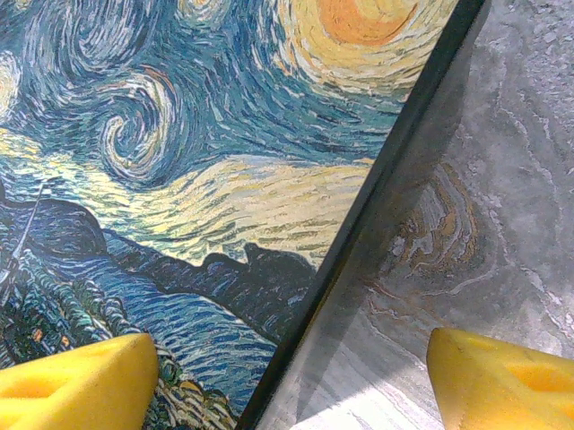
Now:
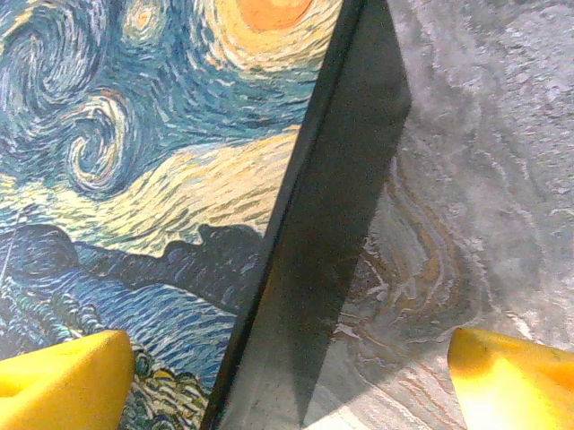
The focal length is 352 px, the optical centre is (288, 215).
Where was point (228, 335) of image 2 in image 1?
moved
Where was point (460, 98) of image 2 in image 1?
[486, 57]
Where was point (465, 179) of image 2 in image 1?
[487, 138]
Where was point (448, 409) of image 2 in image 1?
hidden
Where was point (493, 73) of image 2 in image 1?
[522, 33]
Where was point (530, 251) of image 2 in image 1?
[547, 208]
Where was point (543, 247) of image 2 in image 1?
[560, 204]
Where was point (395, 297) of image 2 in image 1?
[411, 252]
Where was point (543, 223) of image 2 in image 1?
[562, 181]
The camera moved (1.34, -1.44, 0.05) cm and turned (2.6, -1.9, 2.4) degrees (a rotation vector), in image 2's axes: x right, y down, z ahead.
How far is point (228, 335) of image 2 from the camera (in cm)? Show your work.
In image 1: it moved, so can't triangulate
Depth ≈ 8.4 cm
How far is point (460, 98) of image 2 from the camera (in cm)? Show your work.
In image 1: (486, 57)
Lens distortion: small
Without the rotation = (486, 57) rotated by (-2.6, 1.9, -2.4) degrees = (491, 65)
Shift in y = 65 − 98 = -33 px
Pixels from centre = 65 − 215 = -150 px
Depth = (focal length × move down − pixels from centre × move ahead) ÷ shift = (352 × (-1.44) − (-150) × 0.05) ÷ (-33) = (-506.88 − (-7.5)) ÷ (-33) = -499.38 ÷ (-33) = 15.1 cm
